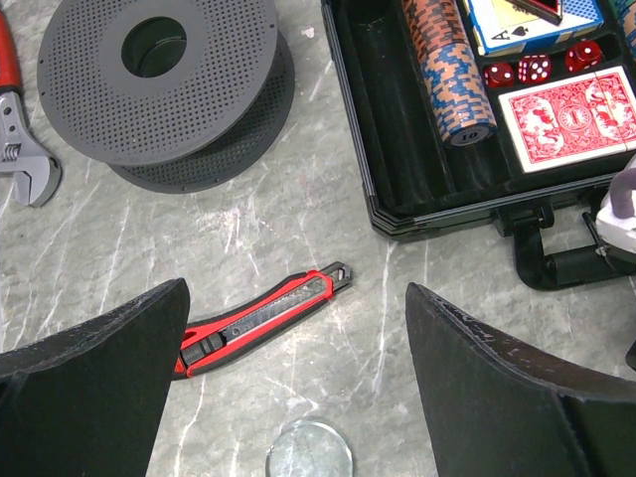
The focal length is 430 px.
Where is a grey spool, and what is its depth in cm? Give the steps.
Position in the image: (154, 60)
Opposite edges: (41, 96), (292, 96)
Span in the image = 292 - 41 = 251 px
Physical span ~ 20.2 cm
Distance = focal length * physical span / span in the image = 430 * 20.2 / 251 = 34.6 cm
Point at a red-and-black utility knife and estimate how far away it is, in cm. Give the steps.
Position in the image: (228, 335)
Opposite edges: (250, 301), (268, 339)
Span in the image = sqrt((268 - 250)**2 + (339 - 301)**2) = 42 px
Physical span ~ 3.2 cm
Distance = focal length * physical span / span in the image = 430 * 3.2 / 42 = 32.8 cm
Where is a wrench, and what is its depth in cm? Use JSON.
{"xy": [23, 161], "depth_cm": 38.8}
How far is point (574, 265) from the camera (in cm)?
29.4
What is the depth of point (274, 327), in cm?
32.3
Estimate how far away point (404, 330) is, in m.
0.322
